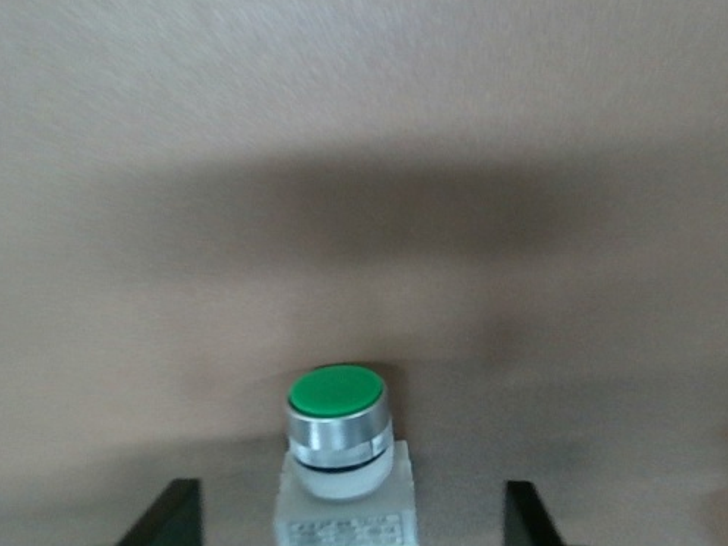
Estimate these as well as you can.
depth of the spot at (25, 121) ... 14 centimetres.
depth of the spot at (521, 79) ... 14 centimetres.
depth of the spot at (25, 454) ... 17 centimetres.
depth of the spot at (595, 238) ... 15 centimetres.
depth of the spot at (113, 527) ... 18 centimetres.
depth of the spot at (292, 446) ... 15 centimetres.
the spot at (63, 476) to the spot at (521, 79) straight line ... 17 centimetres.
camera depth of the spot at (63, 476) ... 17 centimetres.
